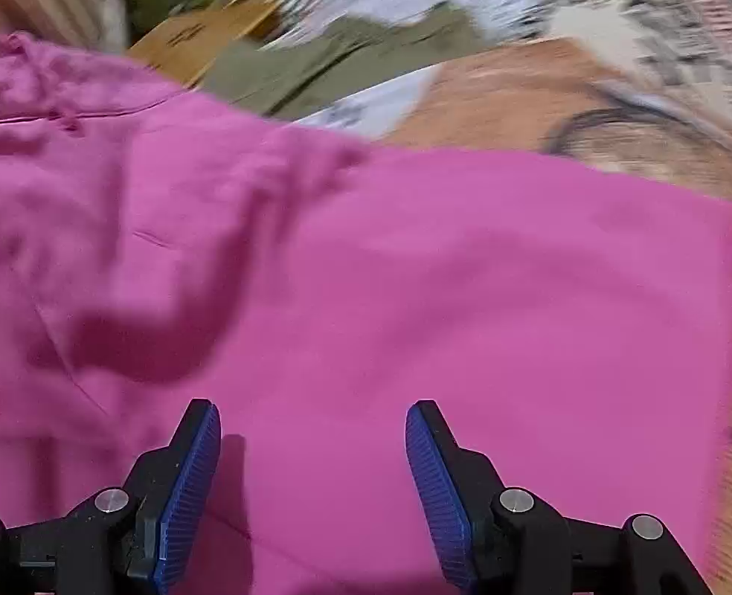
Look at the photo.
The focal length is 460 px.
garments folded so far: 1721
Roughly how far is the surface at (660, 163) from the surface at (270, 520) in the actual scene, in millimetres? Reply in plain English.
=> Around 264 mm.
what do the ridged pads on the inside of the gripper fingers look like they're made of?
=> they look like they're made of a ribbed blue rubber or plastic.
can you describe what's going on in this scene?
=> a two-fingered black gripper with blue pads is held open over a big pink piece of clothing. the garment is spread out with some folds on the left, and behind it there's an olive green cloth and a blurry printed surface in tan, white and grey.
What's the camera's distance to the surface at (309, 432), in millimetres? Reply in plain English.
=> Its depth is about 121 mm.
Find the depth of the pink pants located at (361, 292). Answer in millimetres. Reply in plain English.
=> 150 mm.
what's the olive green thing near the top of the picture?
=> a piece of crumpled fabric, maybe clothing
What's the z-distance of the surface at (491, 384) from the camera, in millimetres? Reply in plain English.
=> 127 mm from the camera.
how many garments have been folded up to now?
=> 1721 garments have been folded so far.
